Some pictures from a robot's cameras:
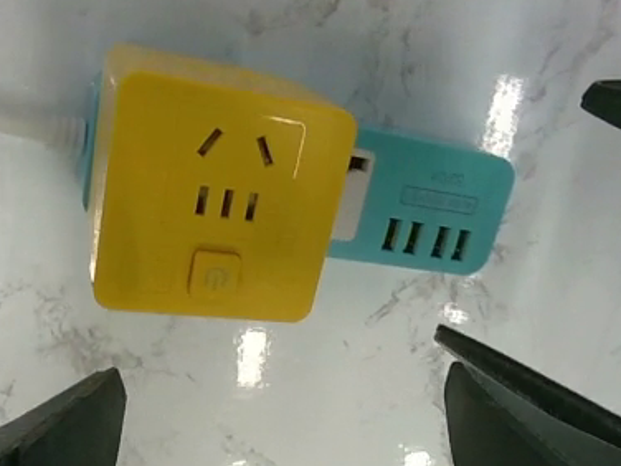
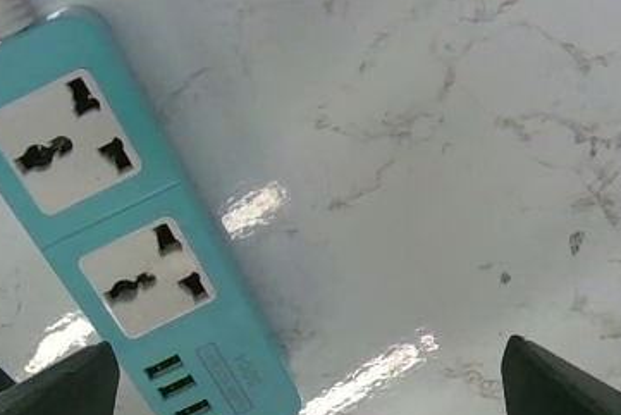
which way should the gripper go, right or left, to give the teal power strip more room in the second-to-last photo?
left
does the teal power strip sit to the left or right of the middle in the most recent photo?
left
